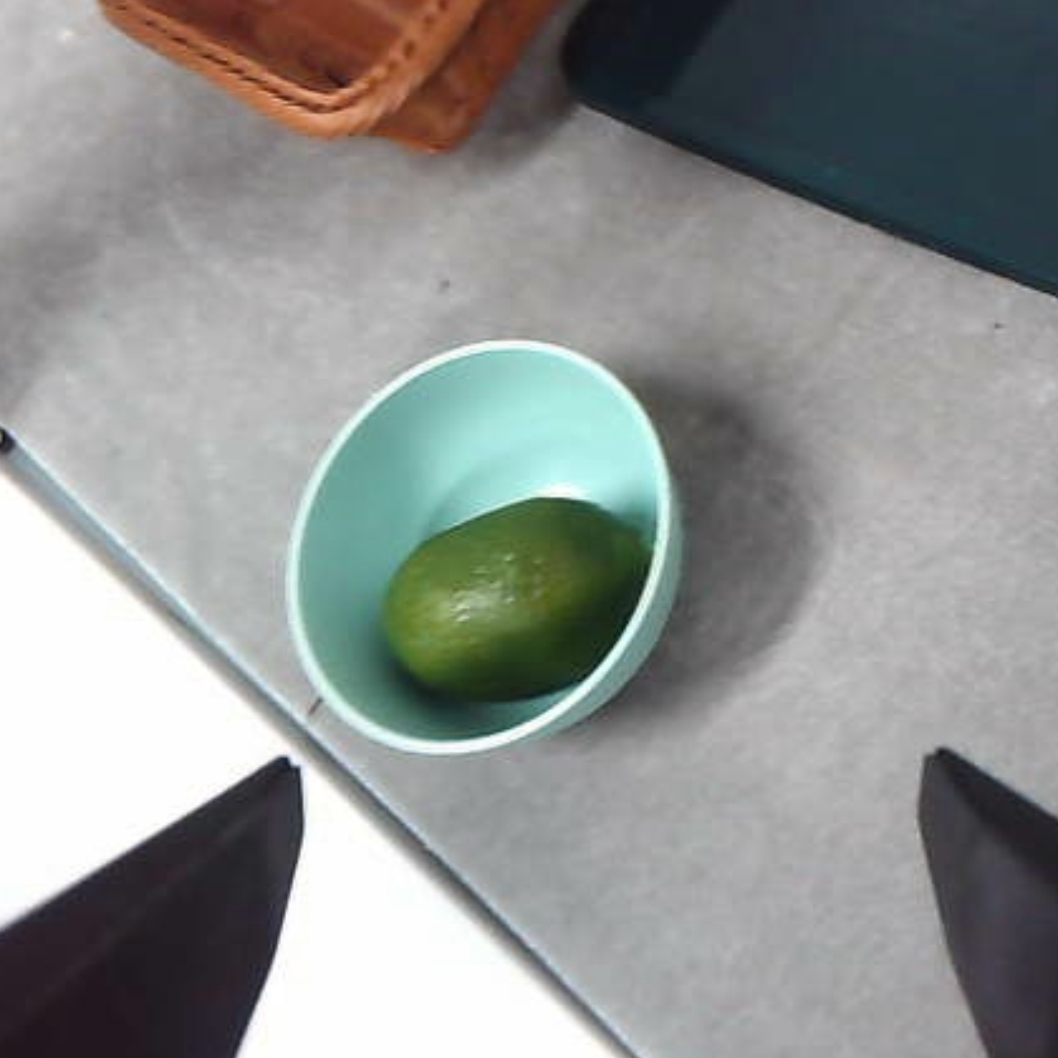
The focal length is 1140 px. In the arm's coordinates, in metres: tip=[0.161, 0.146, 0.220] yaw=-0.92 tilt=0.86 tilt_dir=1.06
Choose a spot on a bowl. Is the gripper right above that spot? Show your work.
Bowl: at (443, 450)
Where the gripper would land: (941, 913)
Error right in the picture: about -0.135 m
Error up in the picture: about 0.141 m
Picture right, in the arm's axes = (cos(yaw), sin(yaw)) = (cos(-0.92), sin(-0.92)) = (0.606, -0.796)
Picture up, in the arm's axes = (-sin(yaw), cos(yaw)) = (0.796, 0.606)
Move = error right * picture right + error up * picture up = -0.135 * (0.606, -0.796) + 0.141 * (0.796, 0.606) = (0.030, 0.193) m
Target = tip + move = (0.161, 0.146) + (0.030, 0.193) = (0.191, 0.339) m
Length of the move = sqrt(0.030^2 + 0.193^2) = 0.195 m
Lined up (within 0.02 m)? 0.195 >= 0.02, so no
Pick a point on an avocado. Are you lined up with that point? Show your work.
Avocado: at (516, 594)
Where the gripper would land: (941, 913)
Error right in the picture: about -0.094 m
Error up in the picture: about 0.081 m
Picture right, in the arm's axes = (cos(yaw), sin(yaw)) = (cos(-0.92), sin(-0.92)) = (0.606, -0.796)
Picture up, in the arm's axes = (-sin(yaw), cos(yaw)) = (0.796, 0.606)
Move = error right * picture right + error up * picture up = -0.094 * (0.606, -0.796) + 0.081 * (0.796, 0.606) = (0.008, 0.124) m
Target = tip + move = (0.161, 0.146) + (0.008, 0.124) = (0.169, 0.270) m
Length of the move = sqrt(0.008^2 + 0.124^2) = 0.124 m
Lined up (within 0.02 m)? 0.124 >= 0.02, so no
